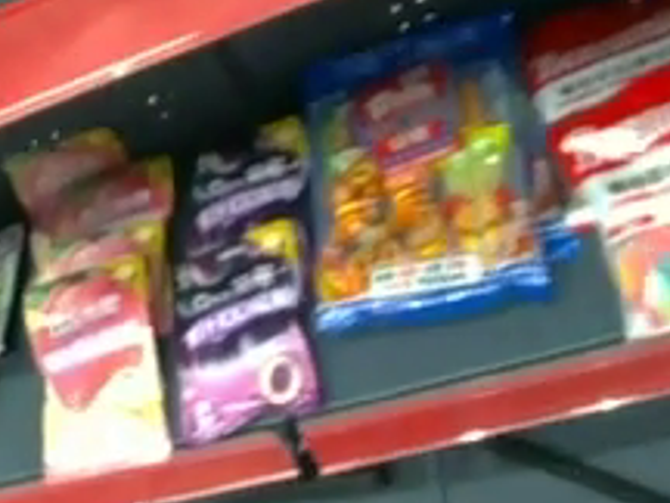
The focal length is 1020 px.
the surface at (442, 470) depth estimate: 106.8 cm
the surface at (212, 190) observed depth: 83.3 cm
depth reading for the surface at (383, 104): 77.2 cm
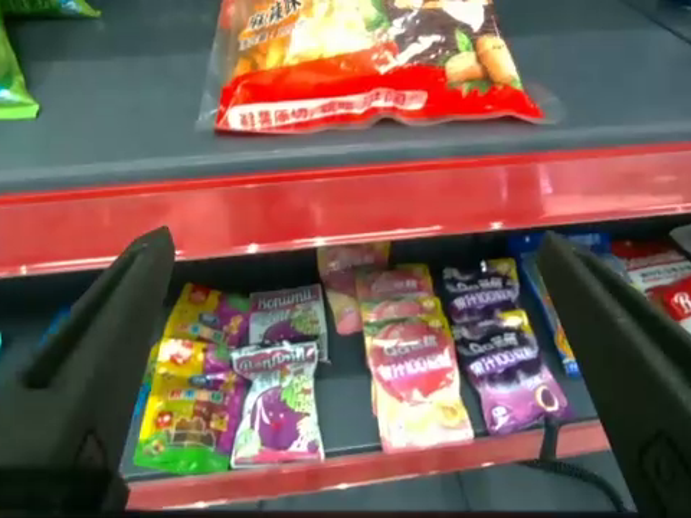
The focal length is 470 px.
the surface at (156, 58) depth estimate: 31.4 cm
the surface at (183, 177) observed depth: 22.8 cm
depth reading for the surface at (307, 363): 57.9 cm
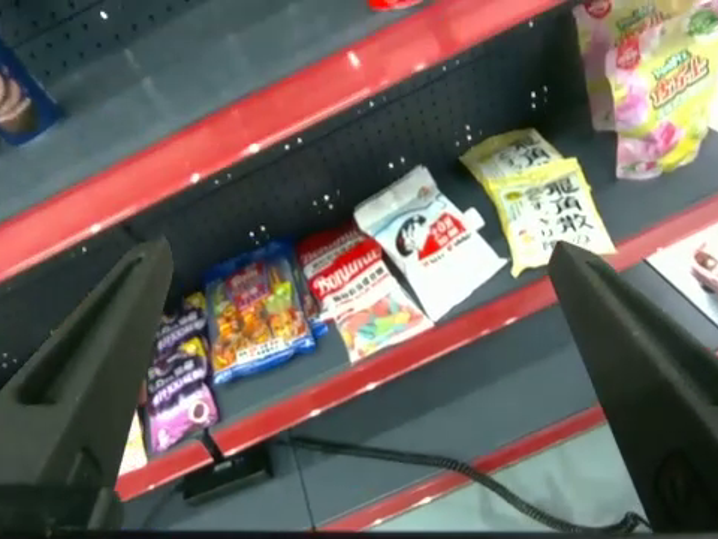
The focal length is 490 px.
the surface at (439, 333) depth estimate: 69.2 cm
the surface at (645, 433) observed depth: 9.7 cm
depth reading for the surface at (17, 50): 56.8 cm
